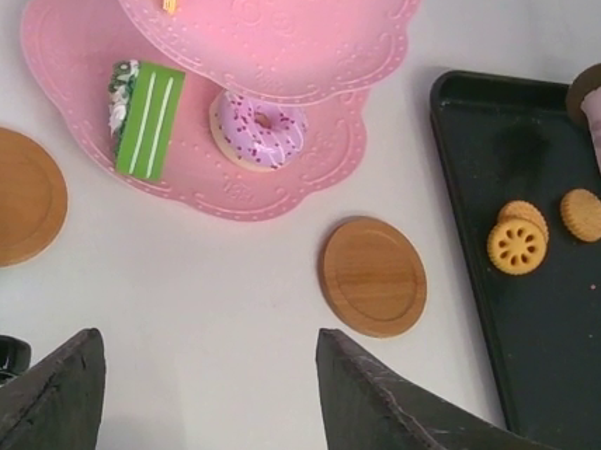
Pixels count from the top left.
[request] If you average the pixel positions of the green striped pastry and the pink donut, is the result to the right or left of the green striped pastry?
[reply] Right
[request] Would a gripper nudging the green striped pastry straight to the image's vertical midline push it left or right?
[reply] Right
